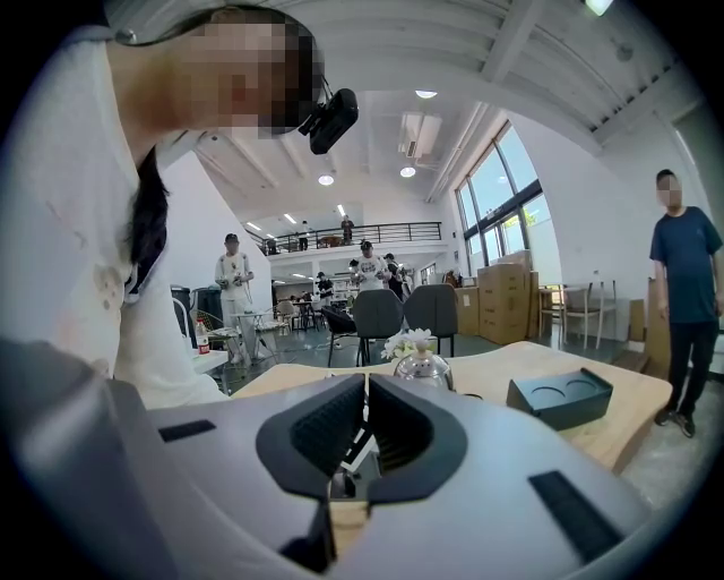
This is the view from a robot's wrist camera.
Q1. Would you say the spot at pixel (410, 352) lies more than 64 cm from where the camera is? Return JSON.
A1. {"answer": false}

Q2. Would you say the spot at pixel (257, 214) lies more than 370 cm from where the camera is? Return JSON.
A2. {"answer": true}

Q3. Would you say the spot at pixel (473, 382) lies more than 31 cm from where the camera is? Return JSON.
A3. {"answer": true}

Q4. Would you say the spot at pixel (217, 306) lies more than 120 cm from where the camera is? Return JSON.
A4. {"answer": true}

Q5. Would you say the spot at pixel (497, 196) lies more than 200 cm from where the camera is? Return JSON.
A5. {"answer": true}

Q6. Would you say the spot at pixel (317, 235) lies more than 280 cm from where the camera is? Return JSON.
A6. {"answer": true}

